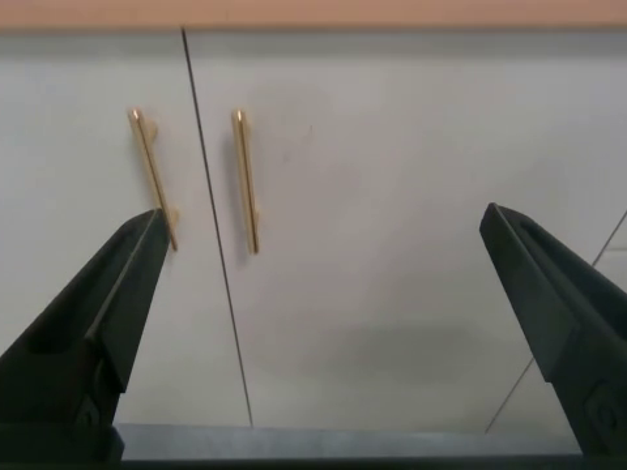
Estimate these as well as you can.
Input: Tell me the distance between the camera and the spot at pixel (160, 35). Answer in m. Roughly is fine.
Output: 0.29 m
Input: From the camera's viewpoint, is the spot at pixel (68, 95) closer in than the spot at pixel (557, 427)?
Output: Yes
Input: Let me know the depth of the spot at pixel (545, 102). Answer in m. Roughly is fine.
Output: 0.32 m
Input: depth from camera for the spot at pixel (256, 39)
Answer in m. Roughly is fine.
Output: 0.29 m
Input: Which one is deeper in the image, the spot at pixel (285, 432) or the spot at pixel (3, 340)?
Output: The spot at pixel (285, 432)
